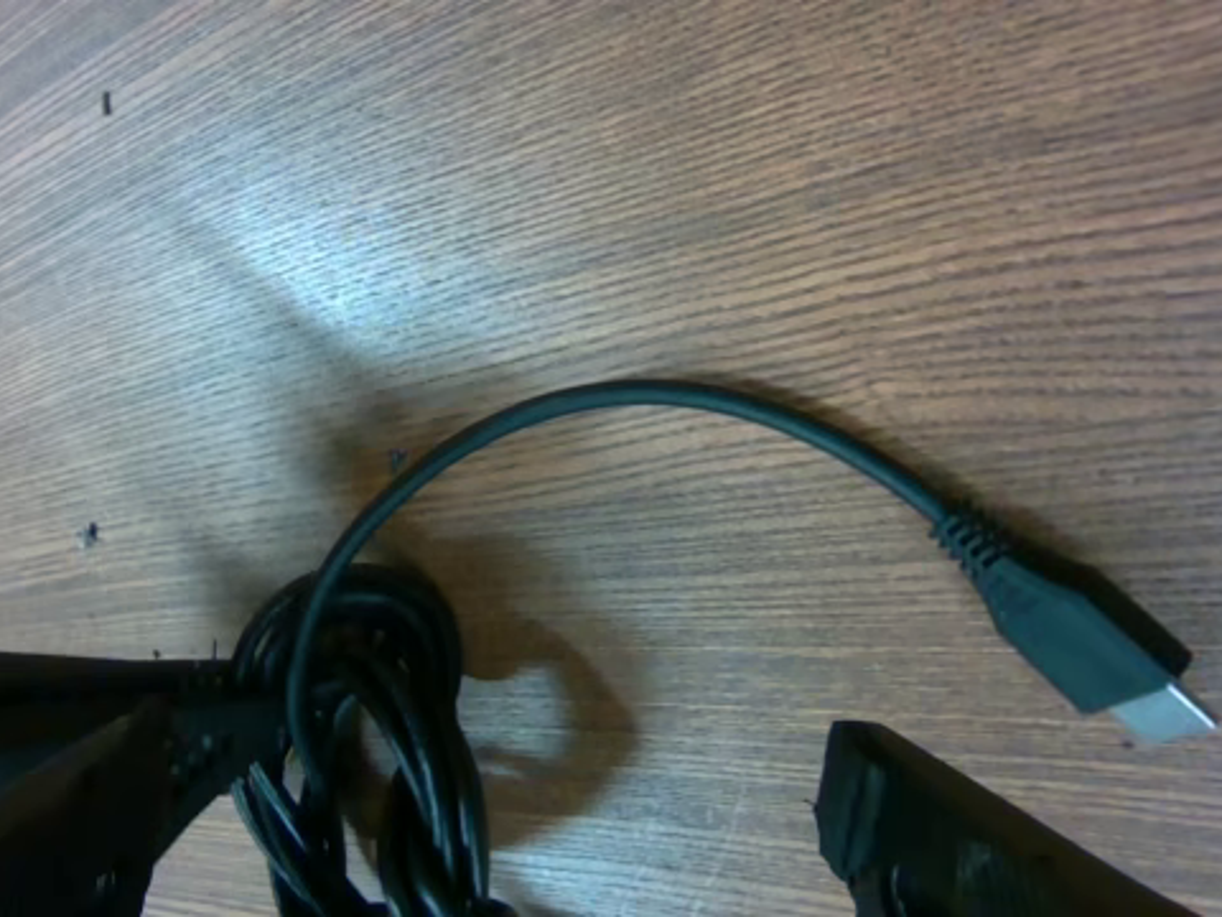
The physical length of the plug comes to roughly 56 mm.
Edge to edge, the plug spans 20 mm.
